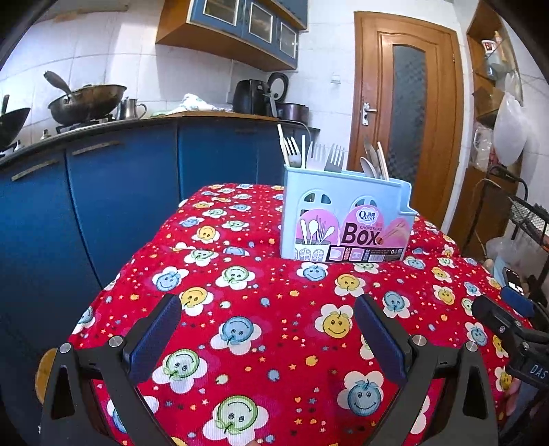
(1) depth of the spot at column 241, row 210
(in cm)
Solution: approximately 38.4 cm
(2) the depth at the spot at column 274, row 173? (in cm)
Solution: approximately 119.6 cm
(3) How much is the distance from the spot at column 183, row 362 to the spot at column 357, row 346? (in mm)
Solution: approximately 136 mm
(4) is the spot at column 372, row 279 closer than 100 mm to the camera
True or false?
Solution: false
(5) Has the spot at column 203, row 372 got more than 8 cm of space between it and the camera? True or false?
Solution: true
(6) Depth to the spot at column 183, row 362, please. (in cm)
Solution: approximately 12.7 cm
